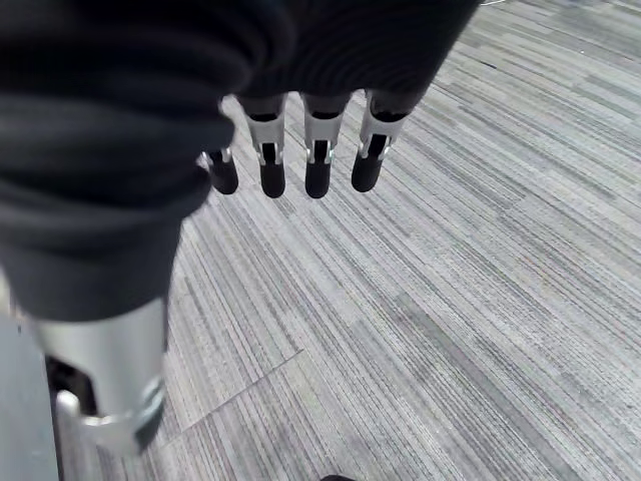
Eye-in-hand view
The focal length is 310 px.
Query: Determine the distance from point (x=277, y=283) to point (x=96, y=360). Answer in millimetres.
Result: I get 559mm.
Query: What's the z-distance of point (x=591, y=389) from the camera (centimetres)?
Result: I'd estimate 44.5cm.
